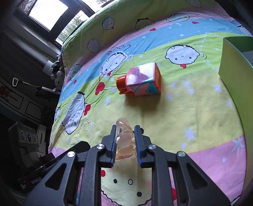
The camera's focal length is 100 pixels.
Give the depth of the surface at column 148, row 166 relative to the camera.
0.067m

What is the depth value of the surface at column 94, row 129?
0.218m

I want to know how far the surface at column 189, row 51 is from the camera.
0.156m

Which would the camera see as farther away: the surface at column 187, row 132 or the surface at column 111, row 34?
the surface at column 111, row 34

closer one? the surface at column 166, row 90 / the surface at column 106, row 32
the surface at column 166, row 90

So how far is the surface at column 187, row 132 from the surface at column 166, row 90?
0.080m

